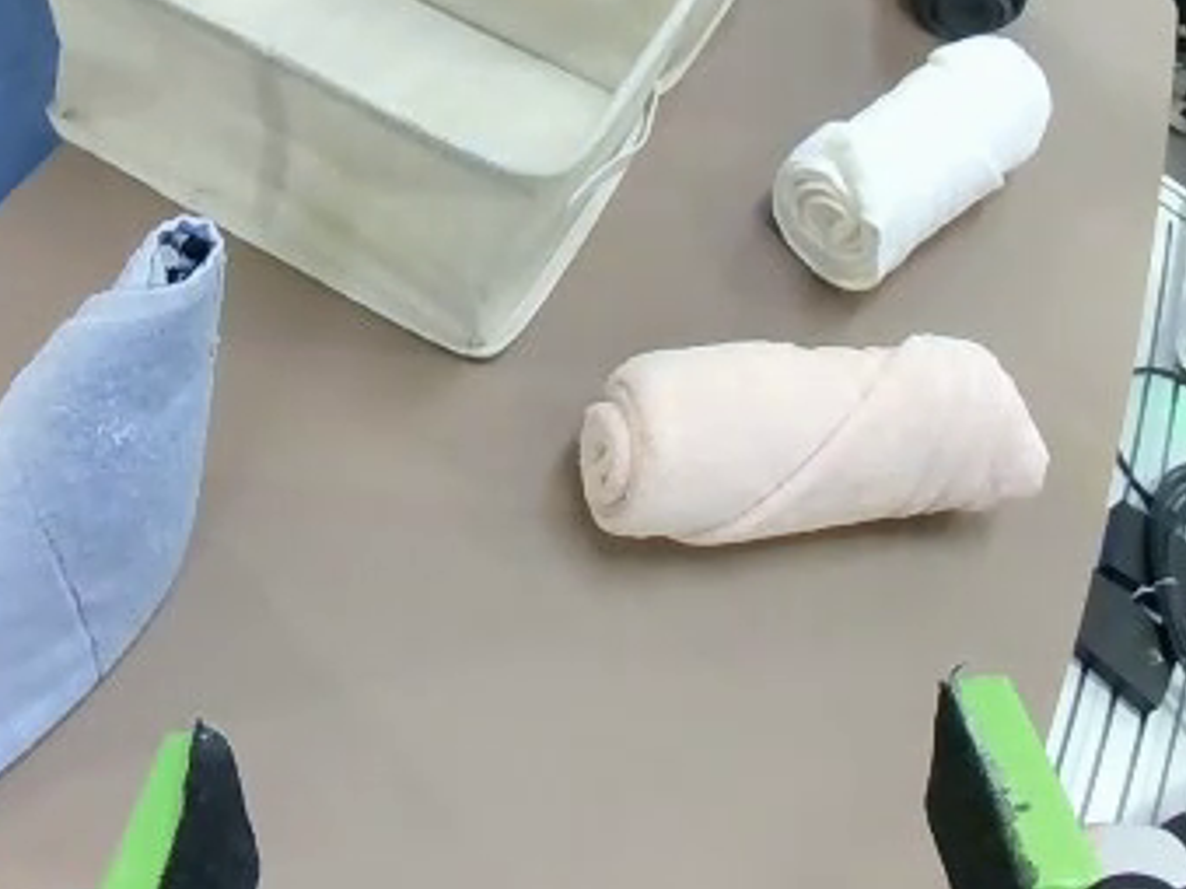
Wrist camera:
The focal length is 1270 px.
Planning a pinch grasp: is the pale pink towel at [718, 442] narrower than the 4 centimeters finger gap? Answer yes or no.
no

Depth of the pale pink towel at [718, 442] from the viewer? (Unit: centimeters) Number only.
54.1

